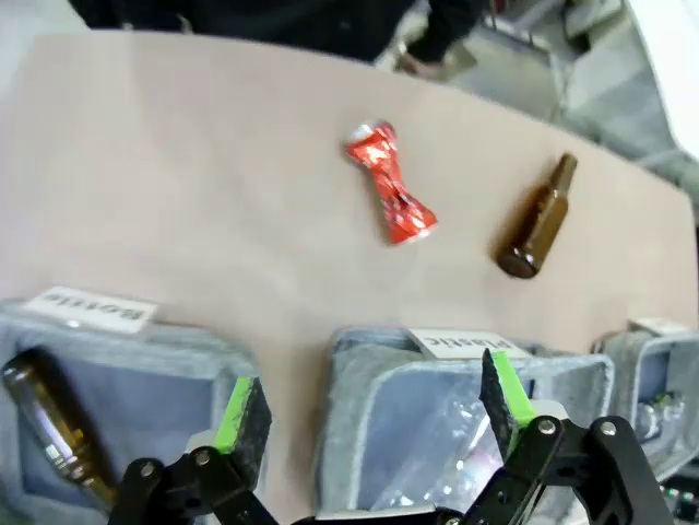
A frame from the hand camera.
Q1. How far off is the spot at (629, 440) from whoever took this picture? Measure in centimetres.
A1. 7.7 cm.

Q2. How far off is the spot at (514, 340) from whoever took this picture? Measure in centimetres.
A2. 44.2 cm.

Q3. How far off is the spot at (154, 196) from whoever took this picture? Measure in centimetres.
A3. 34.4 cm.

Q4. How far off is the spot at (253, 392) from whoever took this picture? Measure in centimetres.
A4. 12.8 cm.

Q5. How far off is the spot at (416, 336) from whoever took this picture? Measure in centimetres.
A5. 37.7 cm.

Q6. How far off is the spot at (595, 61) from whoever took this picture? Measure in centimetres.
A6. 149.4 cm.

